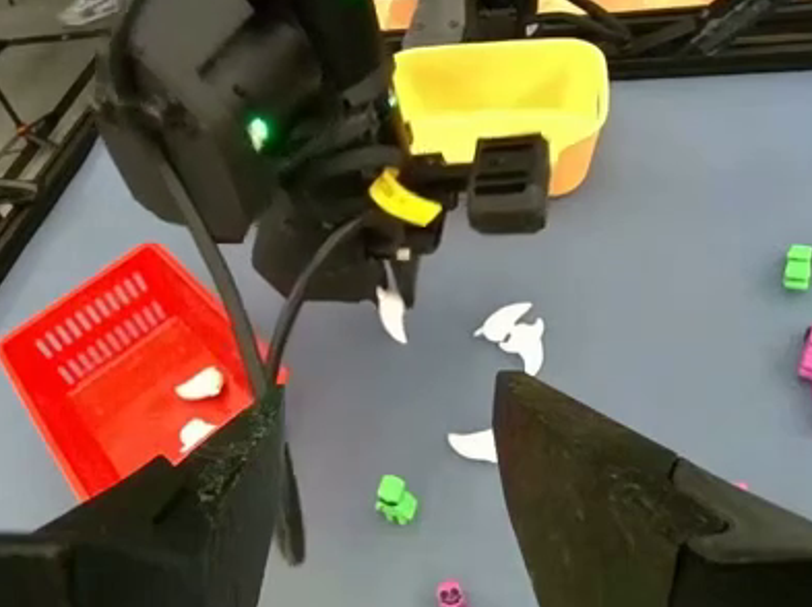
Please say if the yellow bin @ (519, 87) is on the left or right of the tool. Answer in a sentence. With the gripper as reference, the yellow bin sits to the right.
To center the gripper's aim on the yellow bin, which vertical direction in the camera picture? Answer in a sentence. For the fingers to point right at the yellow bin, the wrist-cam view says move up.
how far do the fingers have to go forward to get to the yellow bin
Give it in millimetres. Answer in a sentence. The fingertips would come level with the yellow bin after a forward move of 415 millimetres.
